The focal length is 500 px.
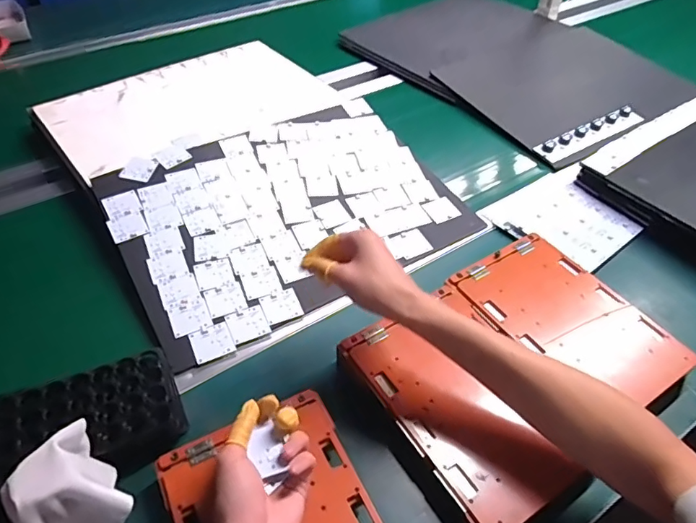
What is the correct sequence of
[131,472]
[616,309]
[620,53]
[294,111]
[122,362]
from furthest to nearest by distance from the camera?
[620,53] → [294,111] → [616,309] → [122,362] → [131,472]

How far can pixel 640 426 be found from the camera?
40.8 cm

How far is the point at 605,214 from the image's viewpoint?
0.75 metres

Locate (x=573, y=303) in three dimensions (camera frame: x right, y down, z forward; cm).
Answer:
(27.6, 5.2, 61.3)

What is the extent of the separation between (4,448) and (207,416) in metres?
0.19

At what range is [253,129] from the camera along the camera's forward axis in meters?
0.84

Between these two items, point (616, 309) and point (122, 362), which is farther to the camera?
point (616, 309)

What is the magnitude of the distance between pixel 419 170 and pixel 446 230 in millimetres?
125

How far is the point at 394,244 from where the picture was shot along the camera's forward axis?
0.71 m

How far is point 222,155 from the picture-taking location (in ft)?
2.61

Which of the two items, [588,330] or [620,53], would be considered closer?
[588,330]

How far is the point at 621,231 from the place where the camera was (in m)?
0.73

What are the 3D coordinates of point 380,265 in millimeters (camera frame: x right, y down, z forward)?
(31, 4, 490)

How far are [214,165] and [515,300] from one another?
0.49 meters

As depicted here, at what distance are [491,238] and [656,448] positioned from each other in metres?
0.41

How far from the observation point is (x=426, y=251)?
0.72 m

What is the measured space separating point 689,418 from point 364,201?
49.2 centimetres

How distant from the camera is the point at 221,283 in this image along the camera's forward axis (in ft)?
2.16

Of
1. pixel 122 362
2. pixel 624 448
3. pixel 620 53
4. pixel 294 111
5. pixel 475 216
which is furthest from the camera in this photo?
pixel 620 53

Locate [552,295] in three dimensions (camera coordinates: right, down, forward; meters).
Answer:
(0.253, 0.041, 0.618)

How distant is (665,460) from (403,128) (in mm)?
817

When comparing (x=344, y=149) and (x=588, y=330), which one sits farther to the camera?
(x=344, y=149)

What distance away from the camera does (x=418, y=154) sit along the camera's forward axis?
42.40 inches
